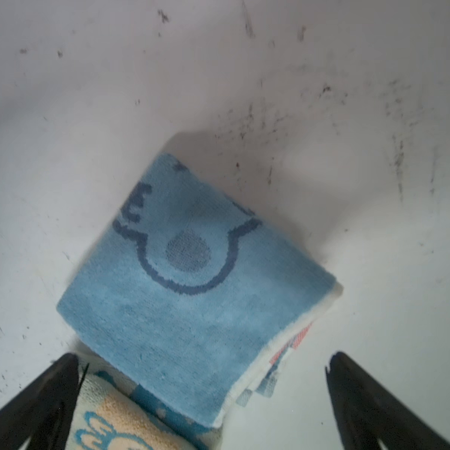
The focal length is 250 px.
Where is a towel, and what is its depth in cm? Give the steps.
Position in the image: (194, 291)
Edges: (107, 230), (271, 357)
Size in pixels = sqrt((271 - 107)^2 + (357 - 230)^2) = 207 px
Actual size: about 12.8 cm
Depth = focal length * actual size / size in pixels = 250 * 12.8 / 207 = 15.5 cm
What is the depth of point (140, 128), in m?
0.17
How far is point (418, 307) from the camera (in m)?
0.16
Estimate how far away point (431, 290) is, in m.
0.16
